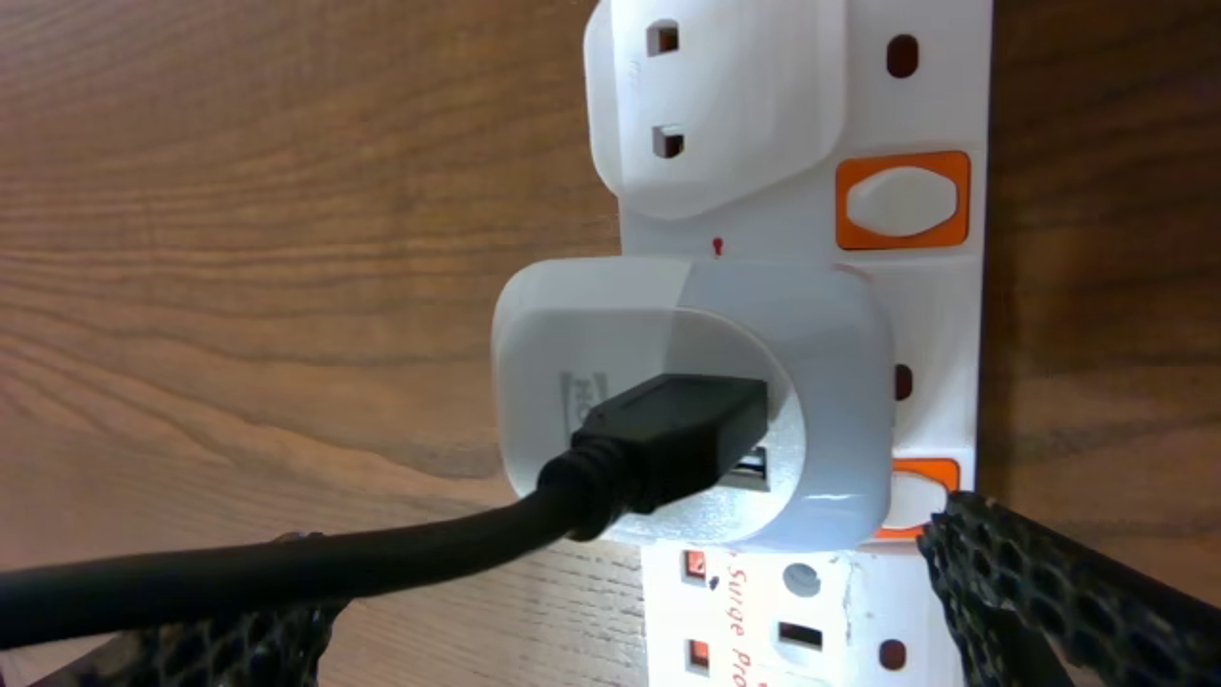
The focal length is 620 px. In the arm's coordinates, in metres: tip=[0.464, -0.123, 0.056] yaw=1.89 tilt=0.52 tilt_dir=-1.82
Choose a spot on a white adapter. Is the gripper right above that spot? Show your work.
White adapter: at (607, 321)
Spot straight below the gripper: (621, 549)
Gap right in the image ≈ -0.002 m
Gap up in the image ≈ 0.038 m
Image right, in the arm's axes = (cos(yaw), sin(yaw)) = (cos(1.89), sin(1.89)) = (-0.314, 0.949)
Image up, in the arm's axes = (-sin(yaw), cos(yaw)) = (-0.949, -0.314)
Move = gap right × image right + gap up × image up = -0.002 × (-0.314, 0.949) + 0.038 × (-0.949, -0.314) = (-0.035, -0.014) m
Goal = tip + move = (0.464, -0.123) + (-0.035, -0.014) = (0.429, -0.137) m
Distance to move = √((-0.035)² + (-0.014)²) = 0.038 m
Lined up (within 0.02 m)? 0.038 ≥ 0.02, so no
